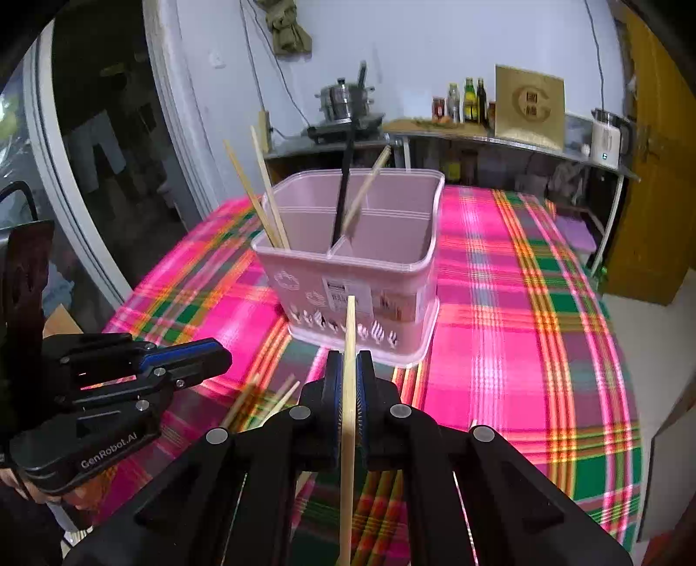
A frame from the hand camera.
> Estimate the extra distance from the camera to the point at 193,389 compared with the point at 496,395. I need it in inches. Number only.
2.2
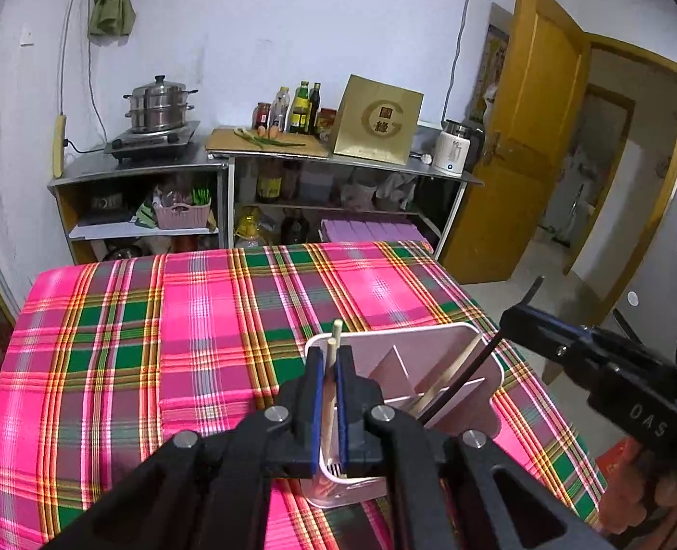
> Estimate the extra distance from the camera to the point at 329,125 compared with the point at 393,87. I need it in inches. Number only.
14.7
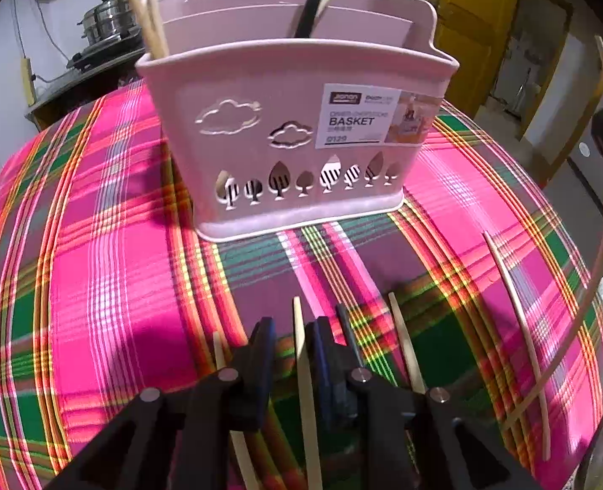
> Estimate the extra distance from the camera to the point at 337,270 compared with the point at 245,132. I need it in inches. Number only.
1.8
